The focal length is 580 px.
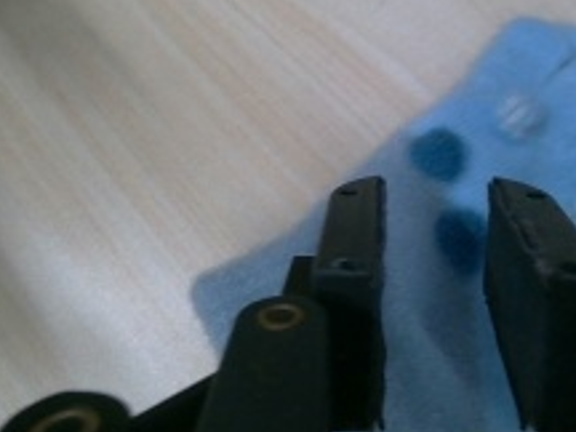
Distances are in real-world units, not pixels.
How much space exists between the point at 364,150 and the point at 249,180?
1.30 inches

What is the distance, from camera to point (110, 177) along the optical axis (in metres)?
0.176

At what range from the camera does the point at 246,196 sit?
165 mm

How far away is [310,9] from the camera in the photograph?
0.565 feet

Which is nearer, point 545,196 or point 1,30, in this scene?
point 545,196

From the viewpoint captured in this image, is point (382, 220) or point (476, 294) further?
point (476, 294)

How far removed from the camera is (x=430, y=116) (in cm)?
14.0

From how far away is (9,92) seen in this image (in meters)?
0.190

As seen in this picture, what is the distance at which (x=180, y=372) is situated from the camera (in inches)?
6.26

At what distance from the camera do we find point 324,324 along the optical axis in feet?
0.228

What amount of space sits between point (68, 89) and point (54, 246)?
48 mm

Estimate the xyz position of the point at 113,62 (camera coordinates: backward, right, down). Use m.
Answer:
(-0.184, -0.052, -0.047)

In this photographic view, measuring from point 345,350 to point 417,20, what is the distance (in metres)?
0.119

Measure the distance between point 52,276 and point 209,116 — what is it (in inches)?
2.43

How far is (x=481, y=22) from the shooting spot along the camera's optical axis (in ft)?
0.520

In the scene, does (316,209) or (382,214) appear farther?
(316,209)

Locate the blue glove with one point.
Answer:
(558,182)

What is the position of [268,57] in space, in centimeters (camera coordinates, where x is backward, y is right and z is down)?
(-17.2, -0.5, -4.7)
